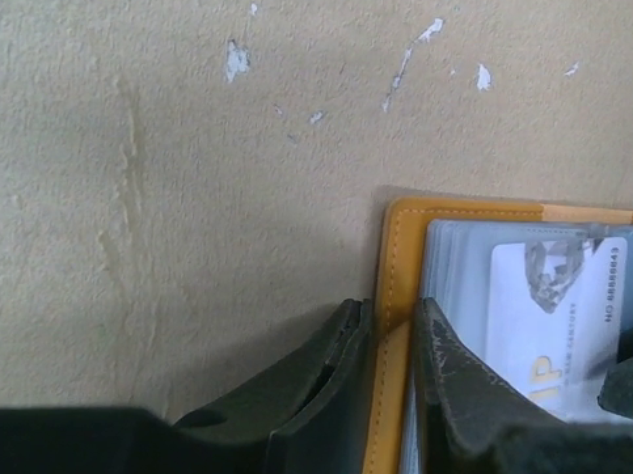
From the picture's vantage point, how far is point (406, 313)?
15.5cm

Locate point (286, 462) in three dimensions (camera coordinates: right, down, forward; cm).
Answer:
(-0.3, 2.1, 5.5)

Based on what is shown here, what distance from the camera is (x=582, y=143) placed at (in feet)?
0.577

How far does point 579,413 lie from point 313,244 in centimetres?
11.1

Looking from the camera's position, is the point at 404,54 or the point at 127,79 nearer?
the point at 127,79

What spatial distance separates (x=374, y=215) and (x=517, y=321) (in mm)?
56

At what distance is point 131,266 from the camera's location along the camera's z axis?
0.431 feet

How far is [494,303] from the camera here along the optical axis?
159 millimetres

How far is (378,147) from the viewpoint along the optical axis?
148 millimetres

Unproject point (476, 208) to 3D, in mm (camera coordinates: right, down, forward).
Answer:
(47, -8, 160)

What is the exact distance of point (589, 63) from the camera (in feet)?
0.562

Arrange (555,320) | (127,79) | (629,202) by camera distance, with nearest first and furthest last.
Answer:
1. (127,79)
2. (555,320)
3. (629,202)

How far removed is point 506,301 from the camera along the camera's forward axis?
0.161m

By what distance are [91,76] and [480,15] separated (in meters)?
0.101

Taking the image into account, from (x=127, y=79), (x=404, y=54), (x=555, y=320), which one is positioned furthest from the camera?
(x=555, y=320)

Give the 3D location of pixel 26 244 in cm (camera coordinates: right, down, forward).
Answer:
(-5.6, 0.1, 12.3)

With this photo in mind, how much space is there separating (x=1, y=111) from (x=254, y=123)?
0.158 ft

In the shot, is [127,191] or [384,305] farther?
[384,305]

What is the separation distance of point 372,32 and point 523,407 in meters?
0.102

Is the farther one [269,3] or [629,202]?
[629,202]

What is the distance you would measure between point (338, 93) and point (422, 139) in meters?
0.028

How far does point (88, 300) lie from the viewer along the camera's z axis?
129 mm

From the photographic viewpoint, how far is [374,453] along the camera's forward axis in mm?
160
